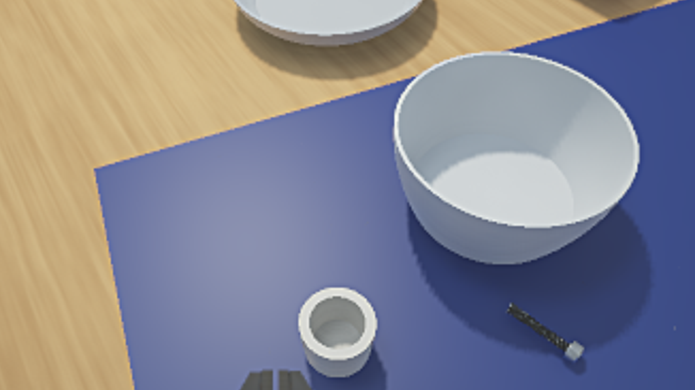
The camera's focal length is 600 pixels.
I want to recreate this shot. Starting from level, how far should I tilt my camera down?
53 deg.
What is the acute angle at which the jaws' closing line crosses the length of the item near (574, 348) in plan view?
46 deg.
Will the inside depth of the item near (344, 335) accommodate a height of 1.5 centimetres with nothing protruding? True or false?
True.
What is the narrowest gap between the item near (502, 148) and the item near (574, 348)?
2.1 centimetres.
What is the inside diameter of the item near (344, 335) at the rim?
2.5 centimetres.
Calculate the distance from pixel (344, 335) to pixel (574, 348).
10.4 centimetres.
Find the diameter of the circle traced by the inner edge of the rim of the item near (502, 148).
11.1 centimetres.
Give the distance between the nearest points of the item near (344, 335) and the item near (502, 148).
5.2 centimetres.
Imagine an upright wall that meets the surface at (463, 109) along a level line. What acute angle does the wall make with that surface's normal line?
73 deg.
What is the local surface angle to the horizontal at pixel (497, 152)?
0 deg.
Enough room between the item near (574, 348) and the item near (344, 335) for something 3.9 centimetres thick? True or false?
True.
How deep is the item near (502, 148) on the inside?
5.1 centimetres.
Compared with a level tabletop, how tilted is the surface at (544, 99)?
78 deg.
